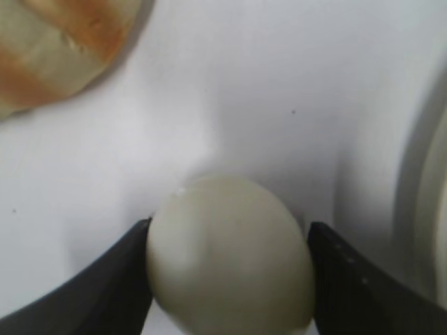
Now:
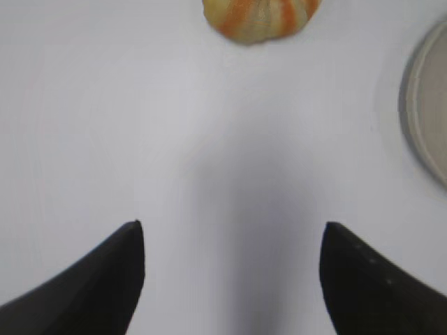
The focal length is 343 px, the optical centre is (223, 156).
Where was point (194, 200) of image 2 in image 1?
out of view
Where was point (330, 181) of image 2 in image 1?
out of view
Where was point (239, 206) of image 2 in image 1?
out of view
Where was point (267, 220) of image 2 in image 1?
out of view
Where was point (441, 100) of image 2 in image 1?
out of view
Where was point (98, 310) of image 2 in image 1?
on the gripper
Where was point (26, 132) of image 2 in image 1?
out of view
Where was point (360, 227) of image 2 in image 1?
out of view
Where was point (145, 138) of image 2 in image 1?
out of view
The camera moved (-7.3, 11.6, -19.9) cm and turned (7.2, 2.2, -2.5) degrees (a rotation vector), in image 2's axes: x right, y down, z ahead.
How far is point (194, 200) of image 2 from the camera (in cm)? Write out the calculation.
Match in image 1: out of view, so can't triangulate
Depth by eye ≈ 35.1 cm
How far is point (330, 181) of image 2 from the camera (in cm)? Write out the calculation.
Match in image 1: out of view, so can't triangulate
Depth by eye ≈ 36.1 cm
